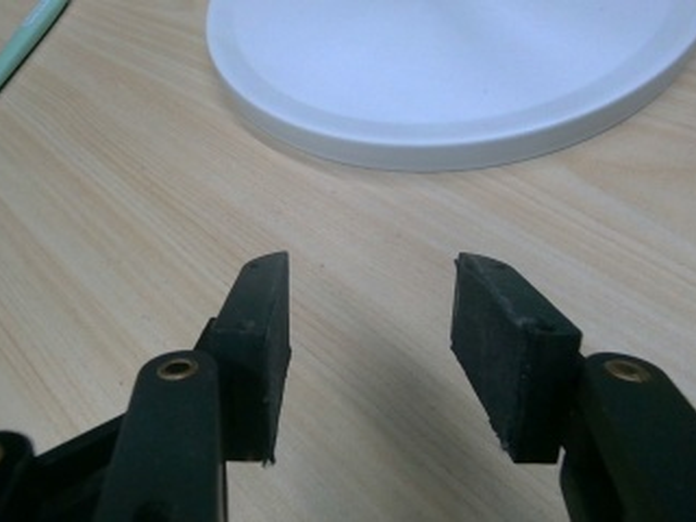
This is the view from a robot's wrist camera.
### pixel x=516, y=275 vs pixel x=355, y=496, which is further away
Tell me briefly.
Out of pixel x=516, y=275 and pixel x=355, y=496, the one further from the camera is pixel x=355, y=496.

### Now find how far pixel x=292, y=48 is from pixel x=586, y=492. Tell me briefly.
Pixel x=586, y=492 and pixel x=292, y=48 sit about 183 mm from each other.

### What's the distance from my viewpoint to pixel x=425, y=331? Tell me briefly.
In this image, the depth of pixel x=425, y=331 is roughly 136 mm.

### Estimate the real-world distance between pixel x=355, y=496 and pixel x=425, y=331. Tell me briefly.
Pixel x=425, y=331 lies at a distance from pixel x=355, y=496 of about 47 mm.

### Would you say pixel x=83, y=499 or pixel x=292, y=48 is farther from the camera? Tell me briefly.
Given pixel x=83, y=499 and pixel x=292, y=48, the farther one from the lens is pixel x=292, y=48.

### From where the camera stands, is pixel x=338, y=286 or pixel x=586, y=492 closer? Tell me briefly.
Looking at pixel x=338, y=286 and pixel x=586, y=492, the camera sits closer to pixel x=586, y=492.

